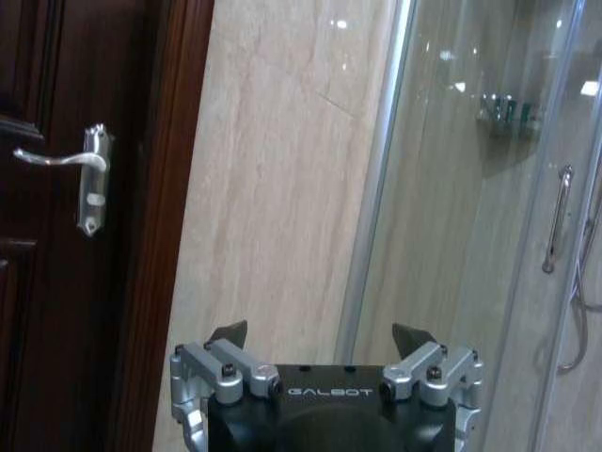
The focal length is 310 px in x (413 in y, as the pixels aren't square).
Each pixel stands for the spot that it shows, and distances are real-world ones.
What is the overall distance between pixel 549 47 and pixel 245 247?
2.361ft

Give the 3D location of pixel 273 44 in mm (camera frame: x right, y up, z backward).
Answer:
(-70, 286, -636)

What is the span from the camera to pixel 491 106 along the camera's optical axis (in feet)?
2.316

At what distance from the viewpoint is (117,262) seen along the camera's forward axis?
564mm

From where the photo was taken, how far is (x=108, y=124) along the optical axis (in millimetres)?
548

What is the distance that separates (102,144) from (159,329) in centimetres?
26.6

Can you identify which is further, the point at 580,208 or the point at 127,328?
the point at 580,208

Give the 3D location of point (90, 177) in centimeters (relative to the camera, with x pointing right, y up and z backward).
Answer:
(-38.0, 6.7, -53.5)

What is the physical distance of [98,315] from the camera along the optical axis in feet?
1.904

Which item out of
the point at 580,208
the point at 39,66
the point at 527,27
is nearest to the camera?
the point at 39,66

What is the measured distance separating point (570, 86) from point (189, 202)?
77.6 centimetres

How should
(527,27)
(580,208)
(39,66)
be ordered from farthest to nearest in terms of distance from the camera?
(527,27)
(580,208)
(39,66)

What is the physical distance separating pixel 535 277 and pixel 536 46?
0.376 meters

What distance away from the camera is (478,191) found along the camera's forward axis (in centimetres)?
70.1

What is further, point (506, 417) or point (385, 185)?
point (385, 185)

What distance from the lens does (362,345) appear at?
2.860 feet

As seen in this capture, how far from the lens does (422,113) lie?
0.814 m

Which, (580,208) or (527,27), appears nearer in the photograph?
(580,208)

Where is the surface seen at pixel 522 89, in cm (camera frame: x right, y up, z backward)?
(47.2, 22.7, -67.0)

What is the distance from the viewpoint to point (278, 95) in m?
0.660

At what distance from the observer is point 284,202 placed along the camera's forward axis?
2.313ft

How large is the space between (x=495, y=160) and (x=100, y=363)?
88.1cm

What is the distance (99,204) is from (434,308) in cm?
73.2
